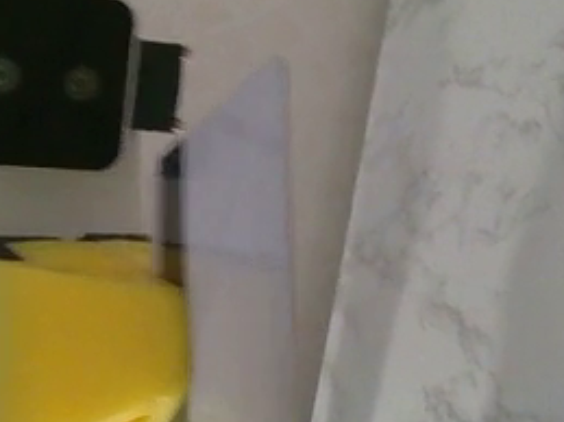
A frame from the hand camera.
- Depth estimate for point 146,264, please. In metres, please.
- 0.152 m
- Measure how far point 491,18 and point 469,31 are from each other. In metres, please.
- 0.031 m
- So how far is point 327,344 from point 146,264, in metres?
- 0.619 m
